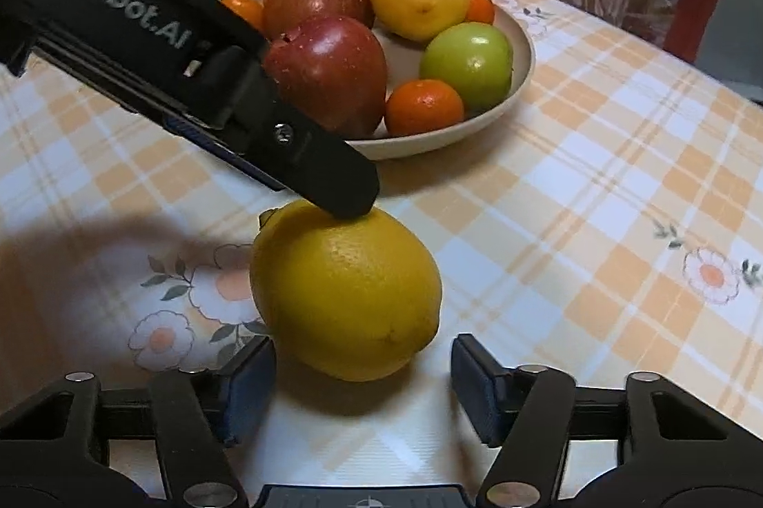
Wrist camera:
> If I poke the right side of the green apple located at (468, 55), as seen in the image, does it move closer to the red apple located at (326, 67)?
yes
> If the green apple located at (468, 55) and the lemon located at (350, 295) were lined up directly in front of the lens without changing how far each is from it, which would stay fully visible, the green apple located at (468, 55) or the lemon?
the lemon
> Which way should a wrist camera swing, right or left, to re-center its view from the red apple located at (326, 67) to the green apple located at (468, 55)?
right
> If you spun the picture half a turn, which of the red apple located at (326, 67) or the lemon would sit lower in the frame?
the red apple
> When a scanner sweeps this picture from top to bottom, does it reach the red apple located at (326, 67) earlier than the lemon?
yes
